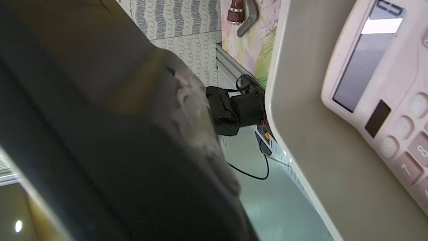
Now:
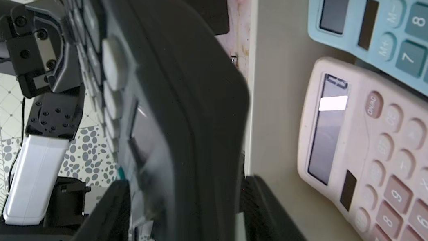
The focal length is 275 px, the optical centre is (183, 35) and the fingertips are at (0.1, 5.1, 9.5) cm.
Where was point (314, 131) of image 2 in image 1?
[348, 59]
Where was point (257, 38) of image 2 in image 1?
out of view
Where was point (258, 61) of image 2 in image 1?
out of view
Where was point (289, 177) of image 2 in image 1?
[310, 103]
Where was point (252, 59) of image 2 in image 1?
out of view
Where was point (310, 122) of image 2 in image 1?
[345, 51]
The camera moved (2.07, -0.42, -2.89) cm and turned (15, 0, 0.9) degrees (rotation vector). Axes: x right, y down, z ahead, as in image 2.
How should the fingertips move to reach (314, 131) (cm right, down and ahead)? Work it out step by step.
Match in image 1: (348, 59)
Lens distortion: small
Corrected for the turn = (348, 59) rotated by (-15, 0, -0.9) degrees = (359, 132)
Parallax in x = 359 - 314 = 45 px
Pixels from centre = 359 - 183 = 176 px
Depth = (focal length * move right - pixels from centre * move ahead) / parallax = (275 * 2.07 - 176 * (-2.89)) / 45 = (569.25 - (-508.64)) / 45 = 1077.89 / 45 = 24.0 cm
Right of the camera ~ 11.4 cm
Down from the camera ~ 7.8 cm
Offset = (right, down, depth) - fingertips = (11.4, 7.8, 24.0) - (0.1, 5.1, 9.5) = (11.3, 2.7, 14.5) cm
Between the fingers? no
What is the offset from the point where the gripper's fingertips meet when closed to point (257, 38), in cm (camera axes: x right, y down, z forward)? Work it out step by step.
Match in image 1: out of view, so can't triangulate
Estimated depth ~ 23.2 cm
Right of the camera = (x - centre x) * depth / focal length = (257 - 183) * 23.2 / 275 = 6.2 cm
Down from the camera = (y - centre y) * depth / focal length = (38 - 35) * 23.2 / 275 = 0.3 cm
Offset = (right, down, depth) - fingertips = (6.2, 0.3, 23.2) - (0.1, 5.1, 9.5) = (6.1, -4.8, 13.7) cm
Between the fingers? no
